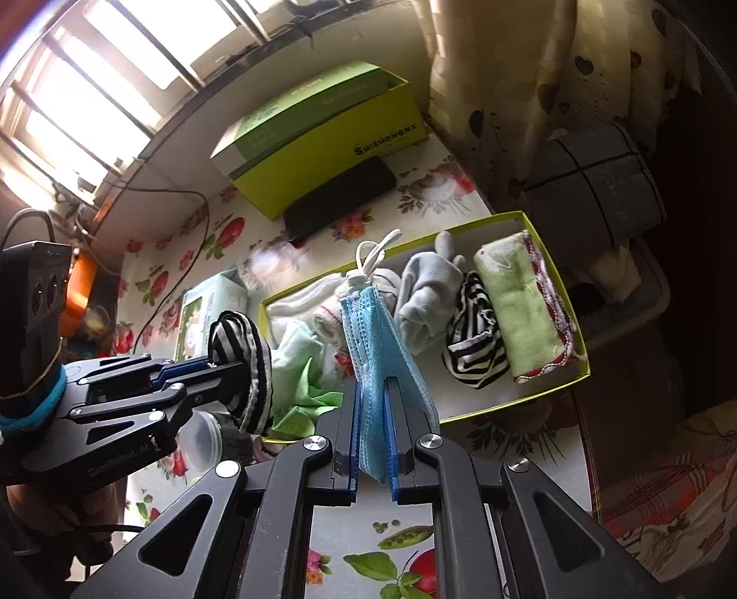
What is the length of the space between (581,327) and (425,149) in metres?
0.445

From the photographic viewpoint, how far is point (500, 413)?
0.657ft

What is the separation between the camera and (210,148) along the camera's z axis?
1.379 ft

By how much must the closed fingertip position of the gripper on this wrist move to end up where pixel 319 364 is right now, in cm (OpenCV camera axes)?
(-4.2, 0.7, 10.8)

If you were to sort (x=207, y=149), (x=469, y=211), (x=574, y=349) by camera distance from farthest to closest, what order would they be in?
(x=207, y=149)
(x=469, y=211)
(x=574, y=349)

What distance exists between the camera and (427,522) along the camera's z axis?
18.7cm

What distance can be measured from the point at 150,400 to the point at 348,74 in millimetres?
388

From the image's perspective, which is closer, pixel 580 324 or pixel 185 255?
pixel 580 324

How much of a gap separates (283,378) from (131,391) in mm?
127

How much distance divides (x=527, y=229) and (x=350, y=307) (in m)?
0.187

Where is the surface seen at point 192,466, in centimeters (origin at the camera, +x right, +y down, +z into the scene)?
(-18.9, 16.6, 23.1)

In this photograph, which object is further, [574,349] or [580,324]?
[580,324]

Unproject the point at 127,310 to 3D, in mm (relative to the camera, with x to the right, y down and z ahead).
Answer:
(-568, -6, 494)

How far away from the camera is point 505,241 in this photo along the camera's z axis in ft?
0.675

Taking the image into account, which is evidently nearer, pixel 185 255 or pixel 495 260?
pixel 495 260

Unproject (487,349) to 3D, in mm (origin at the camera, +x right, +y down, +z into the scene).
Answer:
(84, 25, 187)

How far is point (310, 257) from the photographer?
343mm

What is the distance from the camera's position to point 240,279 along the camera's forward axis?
0.351 metres

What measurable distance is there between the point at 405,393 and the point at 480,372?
10.5 centimetres

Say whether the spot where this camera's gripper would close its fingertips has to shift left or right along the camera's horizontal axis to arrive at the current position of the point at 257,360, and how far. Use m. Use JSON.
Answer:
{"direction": "left", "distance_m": 0.066}

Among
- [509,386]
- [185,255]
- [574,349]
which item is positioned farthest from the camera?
[185,255]

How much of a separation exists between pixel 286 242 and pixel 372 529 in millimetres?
359

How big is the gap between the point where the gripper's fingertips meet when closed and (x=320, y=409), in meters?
0.101

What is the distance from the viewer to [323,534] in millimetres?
212

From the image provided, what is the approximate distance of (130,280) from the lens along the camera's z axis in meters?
0.513

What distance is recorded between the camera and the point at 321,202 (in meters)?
0.363

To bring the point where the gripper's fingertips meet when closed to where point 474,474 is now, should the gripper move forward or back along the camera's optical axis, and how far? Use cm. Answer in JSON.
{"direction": "back", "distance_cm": 6.7}
